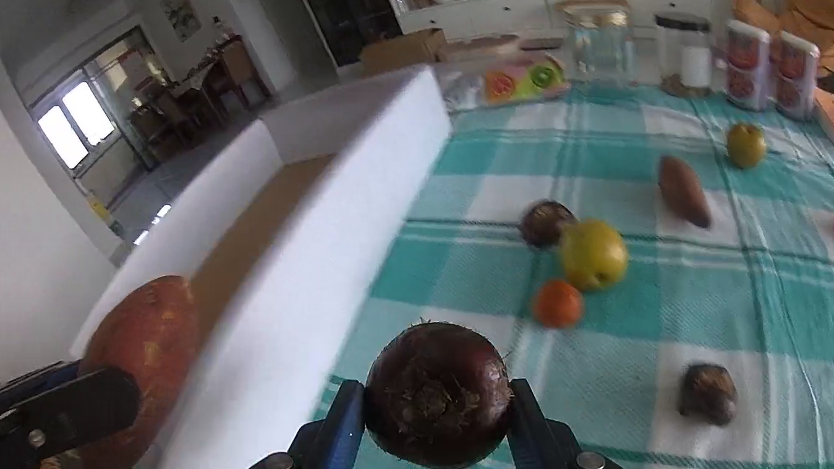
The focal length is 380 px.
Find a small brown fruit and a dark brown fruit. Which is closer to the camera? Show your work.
Small brown fruit: pixel (682, 194), depth ≈ 25.4 cm
Dark brown fruit: pixel (438, 395), depth ≈ 10.2 cm
Compare the depths: 10.2 < 25.4
Closer to the camera: dark brown fruit
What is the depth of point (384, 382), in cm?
11.0
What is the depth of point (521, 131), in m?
0.426
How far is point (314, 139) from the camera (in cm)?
50.3
